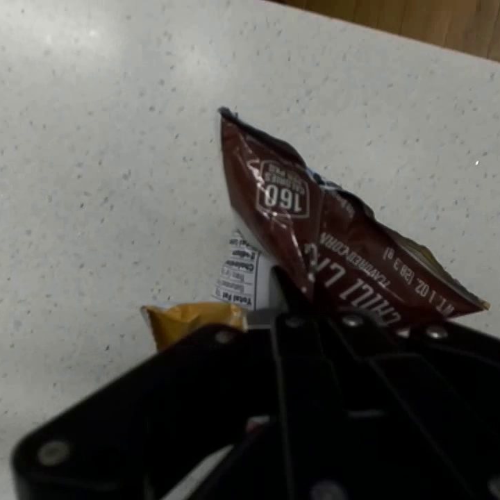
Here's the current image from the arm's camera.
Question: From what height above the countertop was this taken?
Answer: About 296 mm

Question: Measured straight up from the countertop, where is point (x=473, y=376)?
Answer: About 198 mm

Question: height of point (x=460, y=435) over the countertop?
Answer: About 228 mm

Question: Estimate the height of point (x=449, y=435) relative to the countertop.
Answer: About 228 mm

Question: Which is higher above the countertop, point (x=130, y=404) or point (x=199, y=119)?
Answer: Point (x=130, y=404)

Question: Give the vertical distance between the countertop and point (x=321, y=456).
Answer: About 229 mm

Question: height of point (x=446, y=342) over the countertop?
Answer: About 192 mm

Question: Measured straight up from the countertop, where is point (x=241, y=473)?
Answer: About 223 mm

